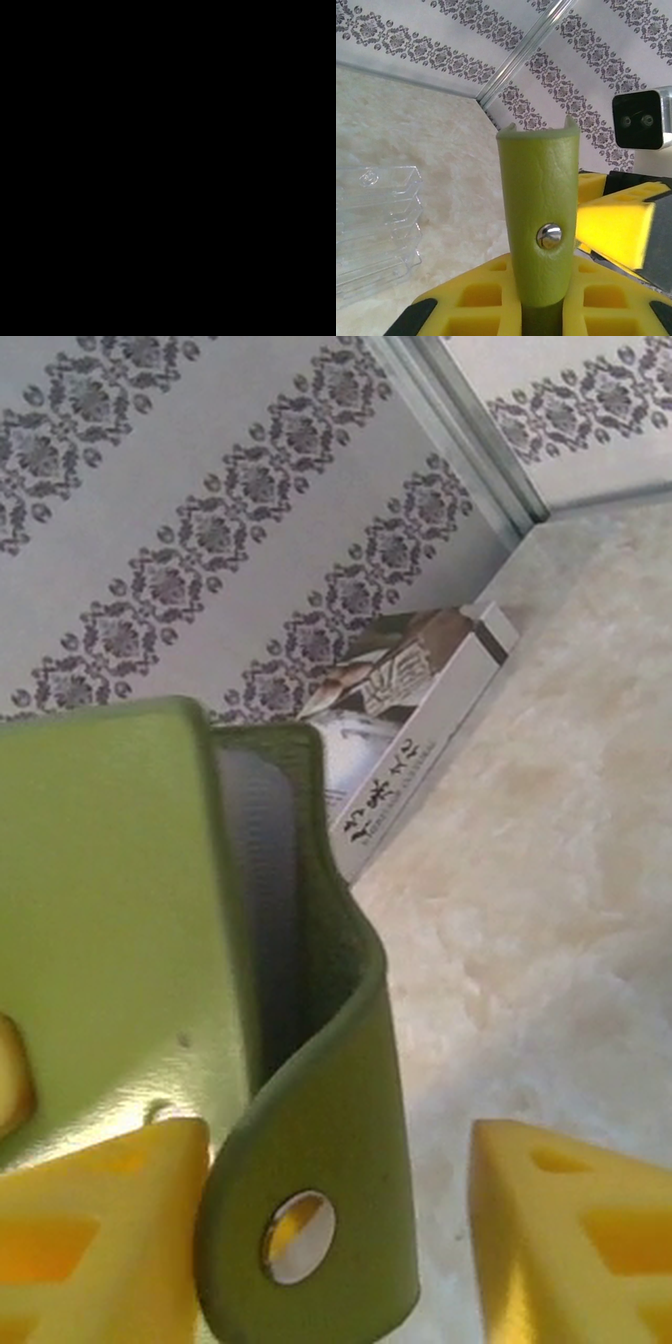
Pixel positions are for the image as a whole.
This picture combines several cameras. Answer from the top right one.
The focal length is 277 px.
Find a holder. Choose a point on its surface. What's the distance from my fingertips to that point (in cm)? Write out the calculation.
Where the fingertips would meet: pixel (542, 270), depth ≈ 9.4 cm
Holder: pixel (538, 203), depth ≈ 5.6 cm
Ahead = object depth - fingertip depth = 5.6 - 9.4 = -3.8 cm
Right of the fingertips ≈ -0.1 cm
Down from the fingertips ≈ -2.8 cm
Straight-line distance = √(ahead² + right² + down²) = √((-3.8)² + (-0.1)² + (-2.8)²) = 4.7 cm
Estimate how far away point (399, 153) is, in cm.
46.7
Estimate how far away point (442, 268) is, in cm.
38.2
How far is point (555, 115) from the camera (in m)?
0.803
